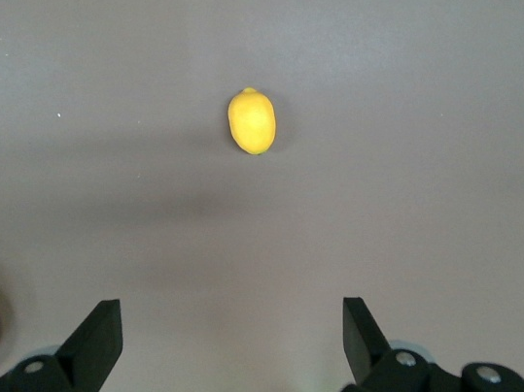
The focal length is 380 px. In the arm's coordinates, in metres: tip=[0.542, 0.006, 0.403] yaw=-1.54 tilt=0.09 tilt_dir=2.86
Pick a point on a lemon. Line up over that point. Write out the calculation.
Lemon: at (251, 120)
Spot straight below the gripper: (255, 154)
Offset right in the image ≈ -0.001 m
Offset up in the image ≈ 0.054 m
Image right, in the arm's axes = (cos(yaw), sin(yaw)) = (cos(-1.54), sin(-1.54)) = (0.031, -1.000)
Image up, in the arm's axes = (-sin(yaw), cos(yaw)) = (1.000, 0.031)
Move = offset right × image right + offset up × image up = -0.001 × (0.031, -1.000) + 0.054 × (1.000, 0.031) = (0.054, 0.003) m
Target = tip + move = (0.542, 0.006) + (0.054, 0.003) = (0.596, 0.009) m
Length of the move = √(0.054² + 0.003²) = 0.054 m
Lined up before moving (within 0.02 m)? 0.054 ≥ 0.02, so no
